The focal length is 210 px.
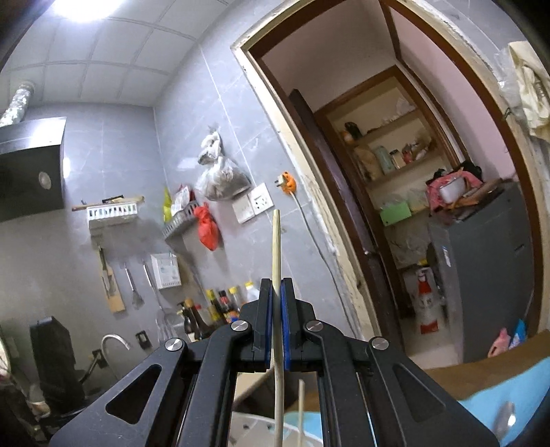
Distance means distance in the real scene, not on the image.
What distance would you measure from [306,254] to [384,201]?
4.410 feet

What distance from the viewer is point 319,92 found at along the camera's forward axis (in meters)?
1.67

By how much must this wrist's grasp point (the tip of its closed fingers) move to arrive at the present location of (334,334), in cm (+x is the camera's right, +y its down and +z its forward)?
(2.3, 0.4, -5.7)

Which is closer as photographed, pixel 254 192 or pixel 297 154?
pixel 297 154

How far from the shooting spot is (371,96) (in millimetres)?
1491

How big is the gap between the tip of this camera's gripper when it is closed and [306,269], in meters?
0.55

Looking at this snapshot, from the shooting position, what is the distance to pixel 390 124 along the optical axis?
1.44 metres

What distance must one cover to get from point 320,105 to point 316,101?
2.41 inches

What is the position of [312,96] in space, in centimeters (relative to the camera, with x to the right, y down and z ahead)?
(38.3, -127.6, 171.8)

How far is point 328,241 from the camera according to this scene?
61.3 cm

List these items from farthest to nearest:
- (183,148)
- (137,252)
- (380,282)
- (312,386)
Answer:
(380,282) > (183,148) > (137,252) > (312,386)

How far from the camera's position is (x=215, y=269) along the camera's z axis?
3.054 ft

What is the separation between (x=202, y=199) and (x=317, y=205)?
535mm

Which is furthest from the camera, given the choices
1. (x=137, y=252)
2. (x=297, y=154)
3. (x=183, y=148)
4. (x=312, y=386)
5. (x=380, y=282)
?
(x=380, y=282)

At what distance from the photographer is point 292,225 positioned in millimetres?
666

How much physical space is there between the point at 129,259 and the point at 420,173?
6.839 ft

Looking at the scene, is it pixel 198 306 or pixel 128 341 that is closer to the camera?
pixel 128 341

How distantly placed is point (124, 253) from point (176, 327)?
41.9 centimetres

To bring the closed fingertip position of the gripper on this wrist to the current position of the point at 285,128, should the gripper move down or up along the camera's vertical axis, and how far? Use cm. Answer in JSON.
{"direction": "up", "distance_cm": 36.9}

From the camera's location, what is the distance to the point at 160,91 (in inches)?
42.25

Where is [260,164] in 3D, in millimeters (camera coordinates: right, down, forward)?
(-42, -221, 700)

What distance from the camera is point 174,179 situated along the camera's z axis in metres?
1.04

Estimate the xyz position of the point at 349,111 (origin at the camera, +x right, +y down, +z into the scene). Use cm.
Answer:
(71.5, -111.0, 166.6)

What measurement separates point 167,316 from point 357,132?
1.93 metres

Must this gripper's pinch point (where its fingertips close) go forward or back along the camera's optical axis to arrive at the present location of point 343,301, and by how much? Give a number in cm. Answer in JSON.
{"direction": "forward", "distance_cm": 47.2}

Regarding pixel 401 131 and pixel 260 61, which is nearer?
pixel 260 61

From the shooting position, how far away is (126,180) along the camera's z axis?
0.91 m
